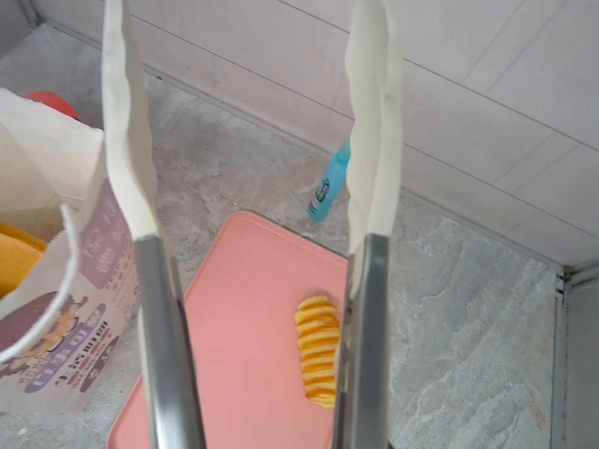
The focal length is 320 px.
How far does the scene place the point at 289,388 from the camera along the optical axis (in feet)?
1.42

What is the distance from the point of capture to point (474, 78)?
49.0 cm

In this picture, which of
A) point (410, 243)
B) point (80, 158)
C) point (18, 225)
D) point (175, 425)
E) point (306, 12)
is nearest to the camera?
point (175, 425)

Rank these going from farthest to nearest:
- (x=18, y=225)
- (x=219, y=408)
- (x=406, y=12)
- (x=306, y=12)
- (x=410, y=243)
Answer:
(x=410, y=243) → (x=306, y=12) → (x=406, y=12) → (x=219, y=408) → (x=18, y=225)

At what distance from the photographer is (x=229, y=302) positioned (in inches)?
18.41

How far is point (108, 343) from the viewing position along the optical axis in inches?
14.14

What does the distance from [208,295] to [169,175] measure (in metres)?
0.22

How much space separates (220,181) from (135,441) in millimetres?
389

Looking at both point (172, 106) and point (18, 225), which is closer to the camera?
point (18, 225)

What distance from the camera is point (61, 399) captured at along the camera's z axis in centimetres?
30.8

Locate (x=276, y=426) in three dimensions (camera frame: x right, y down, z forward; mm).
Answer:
(-33, 257, 407)

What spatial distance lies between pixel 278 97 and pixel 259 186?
0.17 m

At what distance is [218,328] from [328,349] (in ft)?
0.53

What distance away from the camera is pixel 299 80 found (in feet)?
1.92

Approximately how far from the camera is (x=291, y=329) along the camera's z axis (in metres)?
0.47

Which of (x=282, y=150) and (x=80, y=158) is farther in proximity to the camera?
(x=282, y=150)

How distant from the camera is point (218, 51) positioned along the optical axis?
23.61 inches

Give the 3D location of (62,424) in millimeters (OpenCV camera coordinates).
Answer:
(-301, 235, 355)

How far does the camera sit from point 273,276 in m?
0.50

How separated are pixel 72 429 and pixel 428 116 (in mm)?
663

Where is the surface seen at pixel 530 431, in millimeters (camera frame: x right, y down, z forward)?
(353, 298, 493)

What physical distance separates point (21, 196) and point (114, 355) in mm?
218

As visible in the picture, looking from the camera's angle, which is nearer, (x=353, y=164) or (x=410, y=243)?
(x=353, y=164)
